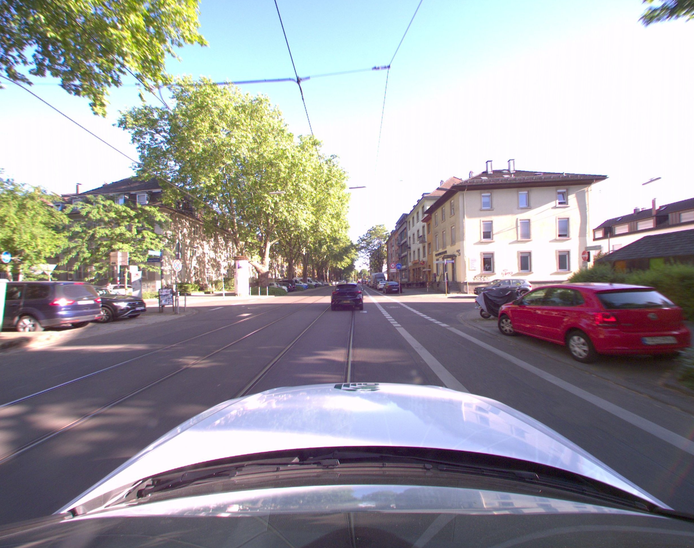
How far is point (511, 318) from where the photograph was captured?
23.6 ft

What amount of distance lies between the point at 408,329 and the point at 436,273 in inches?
1045

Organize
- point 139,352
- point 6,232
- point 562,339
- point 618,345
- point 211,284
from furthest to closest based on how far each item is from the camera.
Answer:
point 211,284, point 6,232, point 139,352, point 562,339, point 618,345

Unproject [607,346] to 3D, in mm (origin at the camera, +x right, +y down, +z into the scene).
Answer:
(4464, 1221, 4577)

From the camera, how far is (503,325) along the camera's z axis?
7.55 m

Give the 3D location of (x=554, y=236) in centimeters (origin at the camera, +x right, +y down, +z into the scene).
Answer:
(1880, -336, 2457)

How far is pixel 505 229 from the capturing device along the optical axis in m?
25.1

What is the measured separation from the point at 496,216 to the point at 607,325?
77.1 ft

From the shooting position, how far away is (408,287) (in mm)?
40948

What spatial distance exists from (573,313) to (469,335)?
2.71 metres

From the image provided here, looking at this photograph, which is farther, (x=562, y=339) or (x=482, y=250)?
(x=482, y=250)

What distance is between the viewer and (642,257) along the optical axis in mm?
10016

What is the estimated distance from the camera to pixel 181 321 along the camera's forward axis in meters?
12.0

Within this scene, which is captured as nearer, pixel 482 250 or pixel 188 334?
pixel 188 334

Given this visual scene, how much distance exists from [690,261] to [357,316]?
11307 mm

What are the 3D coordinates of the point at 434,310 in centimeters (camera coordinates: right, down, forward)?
(450, 187, 1393)

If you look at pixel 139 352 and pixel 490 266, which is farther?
pixel 490 266

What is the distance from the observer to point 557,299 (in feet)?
18.4

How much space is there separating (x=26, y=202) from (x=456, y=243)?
3073 cm

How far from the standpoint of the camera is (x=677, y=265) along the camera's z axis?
760cm

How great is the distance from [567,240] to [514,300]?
23.6m

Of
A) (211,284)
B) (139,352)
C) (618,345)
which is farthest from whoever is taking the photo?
(211,284)

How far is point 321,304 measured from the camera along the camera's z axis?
58.9 feet
